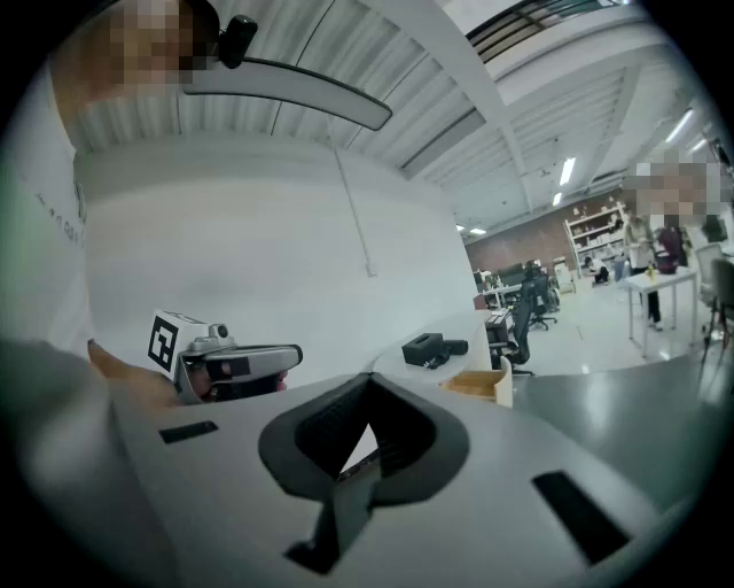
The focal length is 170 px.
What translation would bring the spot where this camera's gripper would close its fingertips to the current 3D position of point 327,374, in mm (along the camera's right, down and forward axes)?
(-227, 405, 799)

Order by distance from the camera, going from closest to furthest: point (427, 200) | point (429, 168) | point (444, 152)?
point (444, 152), point (429, 168), point (427, 200)

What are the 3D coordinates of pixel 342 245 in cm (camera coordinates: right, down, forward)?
(-18.3, -33.3, 115.4)

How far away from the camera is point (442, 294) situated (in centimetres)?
175.7

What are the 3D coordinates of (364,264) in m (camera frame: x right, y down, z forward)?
(-0.035, -0.209, 1.230)

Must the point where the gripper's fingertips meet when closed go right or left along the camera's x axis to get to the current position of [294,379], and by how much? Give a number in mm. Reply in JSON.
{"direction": "left", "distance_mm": 380}

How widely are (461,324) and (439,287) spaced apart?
613mm

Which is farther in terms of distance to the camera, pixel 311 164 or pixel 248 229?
pixel 311 164

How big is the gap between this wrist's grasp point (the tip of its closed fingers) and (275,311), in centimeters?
86.4

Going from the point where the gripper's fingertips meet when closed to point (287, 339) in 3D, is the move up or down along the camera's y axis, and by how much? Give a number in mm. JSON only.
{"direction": "down", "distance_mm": 183}

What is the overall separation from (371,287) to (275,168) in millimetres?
1095

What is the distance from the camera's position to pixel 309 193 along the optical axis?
107.9 centimetres

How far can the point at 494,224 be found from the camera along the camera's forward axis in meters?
4.859

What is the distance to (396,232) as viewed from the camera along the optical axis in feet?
4.978

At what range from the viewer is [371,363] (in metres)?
1.090

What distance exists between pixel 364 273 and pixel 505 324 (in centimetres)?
194.4

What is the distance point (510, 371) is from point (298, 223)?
54.08 inches

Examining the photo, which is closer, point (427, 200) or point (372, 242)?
point (372, 242)

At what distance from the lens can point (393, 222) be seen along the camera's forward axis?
5.028 ft

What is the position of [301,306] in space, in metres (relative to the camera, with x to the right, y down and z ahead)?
(-0.374, 0.068, 0.912)

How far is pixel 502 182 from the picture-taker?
2493mm

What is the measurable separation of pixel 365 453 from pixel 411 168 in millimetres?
2742

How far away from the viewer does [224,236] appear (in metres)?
0.729

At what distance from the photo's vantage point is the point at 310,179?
1.103 metres

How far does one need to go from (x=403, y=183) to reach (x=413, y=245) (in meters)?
0.847

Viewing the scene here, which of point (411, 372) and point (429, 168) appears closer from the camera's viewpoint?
point (411, 372)

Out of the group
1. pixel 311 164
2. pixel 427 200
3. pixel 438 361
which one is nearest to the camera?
pixel 438 361
